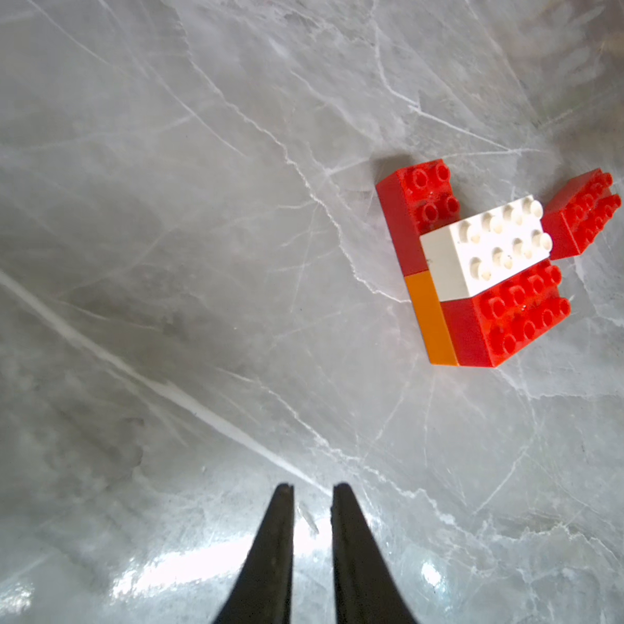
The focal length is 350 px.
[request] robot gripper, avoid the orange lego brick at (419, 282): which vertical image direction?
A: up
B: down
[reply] B: down
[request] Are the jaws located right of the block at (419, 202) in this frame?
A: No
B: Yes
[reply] A: No
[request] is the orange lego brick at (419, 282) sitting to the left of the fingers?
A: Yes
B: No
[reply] B: No
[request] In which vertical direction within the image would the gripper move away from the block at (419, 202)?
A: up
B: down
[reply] B: down
